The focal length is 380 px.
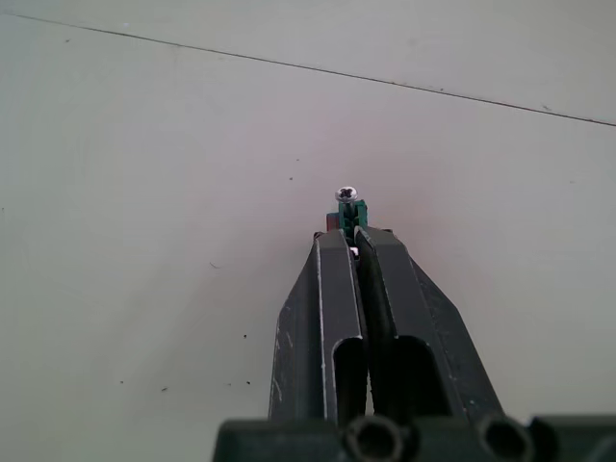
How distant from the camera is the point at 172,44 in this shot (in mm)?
211

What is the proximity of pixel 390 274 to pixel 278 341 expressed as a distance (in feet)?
0.078

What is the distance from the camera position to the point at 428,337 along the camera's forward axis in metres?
0.061

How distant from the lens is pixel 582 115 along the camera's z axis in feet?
0.484

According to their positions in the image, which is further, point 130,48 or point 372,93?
point 130,48

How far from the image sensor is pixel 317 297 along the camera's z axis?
0.067 meters

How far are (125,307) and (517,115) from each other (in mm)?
164

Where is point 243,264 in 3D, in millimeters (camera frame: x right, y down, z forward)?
(-21, 11, 124)

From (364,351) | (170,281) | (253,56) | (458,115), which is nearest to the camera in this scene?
(364,351)

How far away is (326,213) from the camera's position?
12.7cm

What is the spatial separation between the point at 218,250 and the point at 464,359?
0.295ft

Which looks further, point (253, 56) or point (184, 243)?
point (253, 56)

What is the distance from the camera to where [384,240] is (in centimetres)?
8.1

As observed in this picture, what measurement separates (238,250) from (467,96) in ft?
0.384

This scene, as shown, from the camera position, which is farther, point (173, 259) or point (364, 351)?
point (173, 259)

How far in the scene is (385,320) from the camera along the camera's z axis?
0.064m

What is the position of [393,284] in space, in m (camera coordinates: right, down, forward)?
(0.015, 0.010, 0.068)

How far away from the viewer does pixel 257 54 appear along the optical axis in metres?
0.196

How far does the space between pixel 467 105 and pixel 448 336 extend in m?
0.126

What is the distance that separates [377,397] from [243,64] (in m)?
0.177

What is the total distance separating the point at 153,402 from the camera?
0.103 meters

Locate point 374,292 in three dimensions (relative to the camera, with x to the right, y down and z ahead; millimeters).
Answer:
(12, 11, 70)

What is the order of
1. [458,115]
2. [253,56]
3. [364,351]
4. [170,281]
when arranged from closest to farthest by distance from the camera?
[364,351] < [170,281] < [458,115] < [253,56]
